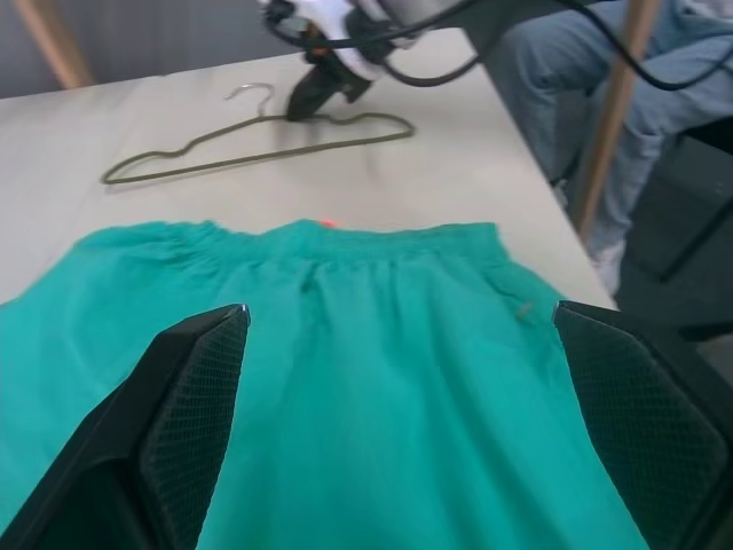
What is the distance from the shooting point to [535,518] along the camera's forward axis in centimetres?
16.5

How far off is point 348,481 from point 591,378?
13.0 cm

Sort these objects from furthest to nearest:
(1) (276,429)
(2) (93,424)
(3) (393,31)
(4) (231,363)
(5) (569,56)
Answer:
1. (5) (569,56)
2. (3) (393,31)
3. (1) (276,429)
4. (4) (231,363)
5. (2) (93,424)

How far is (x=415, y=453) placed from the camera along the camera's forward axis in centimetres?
19.3

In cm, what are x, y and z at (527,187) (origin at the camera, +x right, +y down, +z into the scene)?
(11.7, -6.4, 32.9)

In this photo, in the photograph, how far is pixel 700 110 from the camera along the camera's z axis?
2.885 ft

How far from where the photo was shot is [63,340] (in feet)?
0.862

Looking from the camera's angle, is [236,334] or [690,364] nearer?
[690,364]

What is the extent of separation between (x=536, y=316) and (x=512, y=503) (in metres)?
0.089

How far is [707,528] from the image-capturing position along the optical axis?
61mm

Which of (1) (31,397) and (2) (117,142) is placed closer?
(1) (31,397)

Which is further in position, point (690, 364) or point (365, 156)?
point (365, 156)

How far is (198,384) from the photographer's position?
0.242ft

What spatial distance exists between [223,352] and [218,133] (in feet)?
1.404

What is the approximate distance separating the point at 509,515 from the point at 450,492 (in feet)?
0.076

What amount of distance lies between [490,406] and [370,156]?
25.8cm

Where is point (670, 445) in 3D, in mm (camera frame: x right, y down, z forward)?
(45, 25, 66)

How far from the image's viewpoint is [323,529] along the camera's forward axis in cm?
17.8

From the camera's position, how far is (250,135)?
452 mm

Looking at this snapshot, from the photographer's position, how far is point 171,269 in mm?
293

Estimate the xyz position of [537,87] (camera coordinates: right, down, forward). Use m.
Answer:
(0.360, -0.397, 0.946)

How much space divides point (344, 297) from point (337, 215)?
0.109m

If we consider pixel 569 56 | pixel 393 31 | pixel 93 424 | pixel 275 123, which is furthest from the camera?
pixel 569 56
